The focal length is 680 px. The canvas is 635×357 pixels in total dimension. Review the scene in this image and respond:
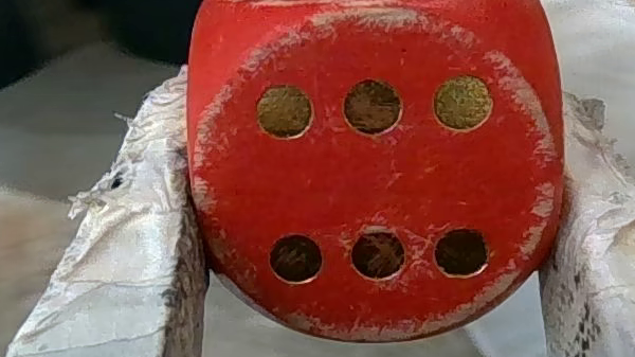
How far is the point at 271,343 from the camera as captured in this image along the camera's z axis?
32.49 inches

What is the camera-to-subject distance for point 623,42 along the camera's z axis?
1.138 meters

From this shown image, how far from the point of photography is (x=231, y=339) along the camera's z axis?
83.7 centimetres

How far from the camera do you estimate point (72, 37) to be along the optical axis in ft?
4.347

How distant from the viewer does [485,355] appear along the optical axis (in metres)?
0.785

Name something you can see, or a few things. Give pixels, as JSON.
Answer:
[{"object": "worn red die", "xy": [375, 178]}]

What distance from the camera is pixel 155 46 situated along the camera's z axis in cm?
120.3

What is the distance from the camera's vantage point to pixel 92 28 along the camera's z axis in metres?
1.338

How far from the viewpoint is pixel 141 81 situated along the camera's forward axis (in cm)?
120.6
